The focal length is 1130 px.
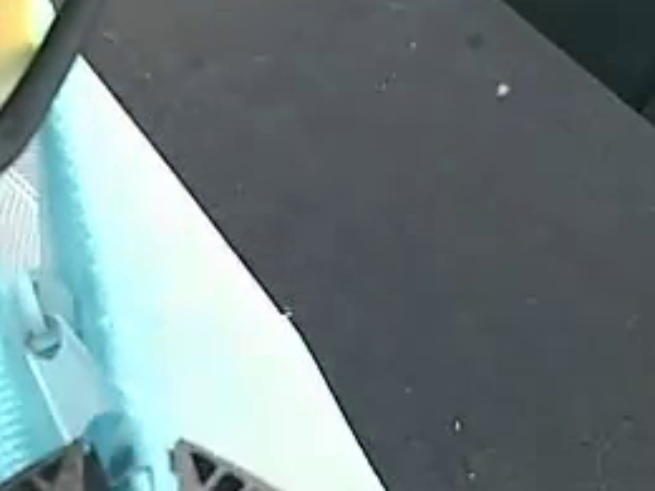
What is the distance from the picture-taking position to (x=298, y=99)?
39.9 centimetres

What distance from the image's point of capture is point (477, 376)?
1.136 ft

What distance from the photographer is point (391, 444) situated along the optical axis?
1.051 ft

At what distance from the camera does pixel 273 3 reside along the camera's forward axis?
16.82 inches

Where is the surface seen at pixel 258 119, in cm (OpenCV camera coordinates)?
(-2.4, -4.3, 38.6)

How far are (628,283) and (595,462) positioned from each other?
0.077 metres

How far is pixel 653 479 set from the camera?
34.4cm

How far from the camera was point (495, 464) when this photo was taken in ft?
1.077

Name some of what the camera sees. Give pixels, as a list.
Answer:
- slider (56, 328)

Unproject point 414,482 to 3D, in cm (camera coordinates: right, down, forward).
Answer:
(2.4, 6.6, 31.5)

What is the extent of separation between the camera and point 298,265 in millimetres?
352

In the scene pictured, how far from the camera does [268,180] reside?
1.213 feet
